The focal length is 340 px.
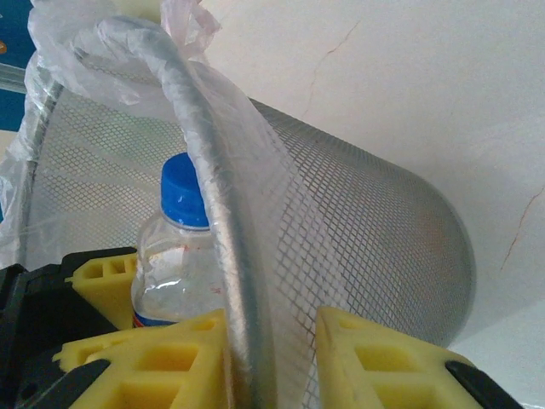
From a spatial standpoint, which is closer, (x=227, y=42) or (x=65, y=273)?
(x=65, y=273)

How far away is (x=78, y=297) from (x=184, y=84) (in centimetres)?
14.8

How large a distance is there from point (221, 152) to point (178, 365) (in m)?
0.047

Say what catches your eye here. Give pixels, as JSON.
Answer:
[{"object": "held bottle", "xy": [174, 264]}]

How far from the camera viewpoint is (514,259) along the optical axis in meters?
0.258

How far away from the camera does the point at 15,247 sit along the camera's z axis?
220 mm

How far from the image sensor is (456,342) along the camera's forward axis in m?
0.285

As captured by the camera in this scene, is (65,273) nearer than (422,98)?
Yes

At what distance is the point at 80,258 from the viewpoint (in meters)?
0.182

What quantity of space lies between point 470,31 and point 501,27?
22 mm

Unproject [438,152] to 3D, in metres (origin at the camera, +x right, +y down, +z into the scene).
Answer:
(0.152, -0.047, 0.300)

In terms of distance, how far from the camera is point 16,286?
168mm

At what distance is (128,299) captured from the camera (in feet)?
0.600

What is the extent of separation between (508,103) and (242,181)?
0.283 m

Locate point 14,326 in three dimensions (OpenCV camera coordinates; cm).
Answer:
(-11.7, 5.6, 15.1)

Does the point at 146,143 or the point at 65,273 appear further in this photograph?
the point at 146,143

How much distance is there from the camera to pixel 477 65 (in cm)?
27.9

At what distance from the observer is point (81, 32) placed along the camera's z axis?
0.398 ft
